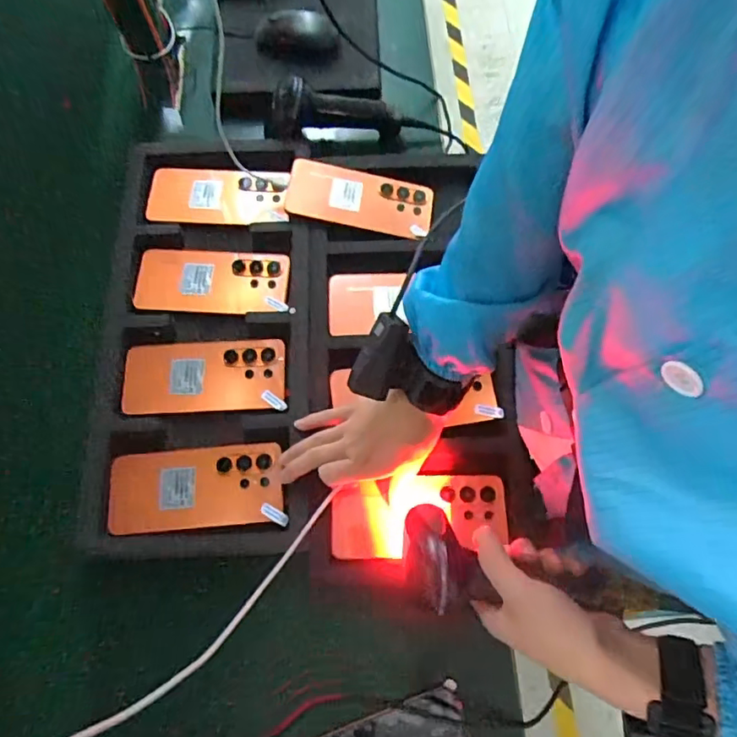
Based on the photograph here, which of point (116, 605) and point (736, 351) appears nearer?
point (736, 351)

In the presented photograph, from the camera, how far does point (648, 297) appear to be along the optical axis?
257 millimetres

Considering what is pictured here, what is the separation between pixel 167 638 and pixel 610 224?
474 mm

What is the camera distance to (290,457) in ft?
1.766

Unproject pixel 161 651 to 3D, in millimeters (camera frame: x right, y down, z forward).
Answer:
(-177, 241, 480)

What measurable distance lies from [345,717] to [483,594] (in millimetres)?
200

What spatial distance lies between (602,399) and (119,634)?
0.445 m

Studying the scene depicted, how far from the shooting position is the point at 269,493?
0.551 metres

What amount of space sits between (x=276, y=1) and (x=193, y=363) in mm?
502

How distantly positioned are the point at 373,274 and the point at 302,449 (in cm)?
22.0

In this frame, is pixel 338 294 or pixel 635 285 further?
pixel 338 294

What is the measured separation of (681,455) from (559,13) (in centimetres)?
23.0

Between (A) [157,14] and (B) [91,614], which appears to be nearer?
(B) [91,614]

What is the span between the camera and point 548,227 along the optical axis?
0.353m

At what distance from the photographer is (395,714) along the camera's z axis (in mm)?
504

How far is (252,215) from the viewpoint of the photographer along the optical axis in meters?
0.664

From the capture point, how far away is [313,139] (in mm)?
731

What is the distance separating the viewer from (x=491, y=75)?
1.610 meters

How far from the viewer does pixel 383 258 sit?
0.635 meters

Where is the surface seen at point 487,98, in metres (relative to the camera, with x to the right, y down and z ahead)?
(0.343, -0.780, 1.596)

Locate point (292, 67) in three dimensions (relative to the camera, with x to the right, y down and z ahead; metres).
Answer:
(-0.098, -0.385, 0.706)

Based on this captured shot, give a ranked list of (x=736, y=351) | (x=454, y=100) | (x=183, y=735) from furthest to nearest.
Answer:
(x=454, y=100), (x=183, y=735), (x=736, y=351)

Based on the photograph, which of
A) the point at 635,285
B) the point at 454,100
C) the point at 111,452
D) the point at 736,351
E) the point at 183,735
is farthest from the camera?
the point at 454,100
